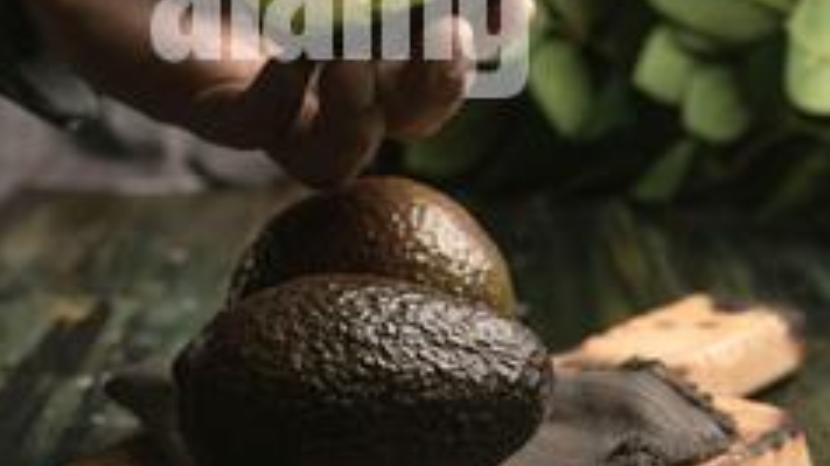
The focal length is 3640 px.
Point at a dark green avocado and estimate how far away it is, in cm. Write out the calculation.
Position in the image: (358, 394)
Endpoints: (180, 401), (551, 383)
Size in pixels = √((551 − 180)² + (401 − 383)²) = 371 px
Real size ≈ 10.5 cm
Distance = focal length × real size / size in pixels = 3640 × 10.5 / 371 = 103.0 cm
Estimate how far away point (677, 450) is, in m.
1.094
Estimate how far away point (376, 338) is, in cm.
102.2
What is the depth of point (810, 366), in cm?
131.4
